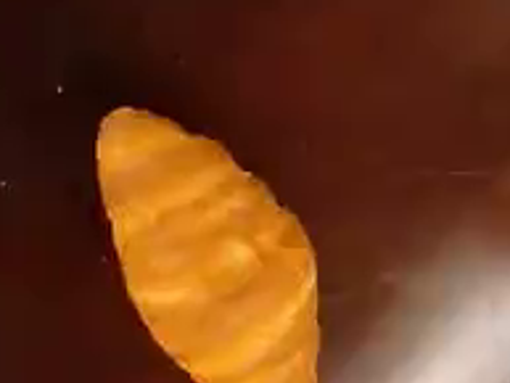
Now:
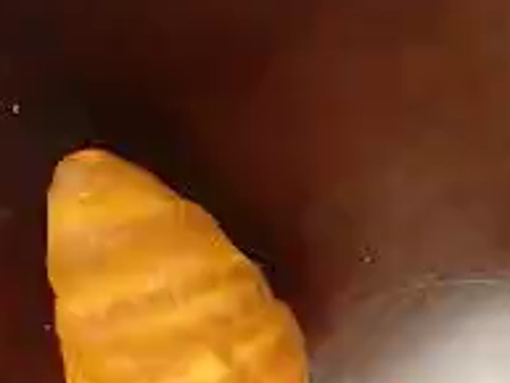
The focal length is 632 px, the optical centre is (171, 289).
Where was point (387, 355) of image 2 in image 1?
[374, 245]
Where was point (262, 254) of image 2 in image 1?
[265, 176]
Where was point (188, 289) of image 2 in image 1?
[215, 195]
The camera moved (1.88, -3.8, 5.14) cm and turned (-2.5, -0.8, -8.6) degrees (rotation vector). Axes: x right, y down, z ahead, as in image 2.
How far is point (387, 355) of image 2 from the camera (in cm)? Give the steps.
In image 1: (374, 245)
Lens distortion: small
Without the rotation = (374, 245) rotated by (2.5, 0.8, 8.6) degrees = (391, 249)
Parallax in y = 249 - 355 = -106 px
Pixels from centre = 249 - 289 = -40 px
Depth = (focal length * move down - pixels from centre * move ahead) / parallax = (632 * (-3.8) - (-40) * 5.14) / (-106) = (-2401.6 - (-205.6)) / (-106) = -2196 / (-106) = 20.7 cm
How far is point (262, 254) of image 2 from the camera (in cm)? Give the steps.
In image 1: (265, 176)
Lens distortion: small
Without the rotation = (265, 176) rotated by (2.5, 0.8, 8.6) degrees = (293, 163)
Parallax in y = 163 - 254 = -91 px
Pixels from centre = 163 - 289 = -126 px
Depth = (focal length * move down - pixels from centre * move ahead) / parallax = (632 * (-3.8) - (-126) * 5.14) / (-91) = (-2401.6 - (-647.64)) / (-91) = -1753.96 / (-91) = 19.3 cm
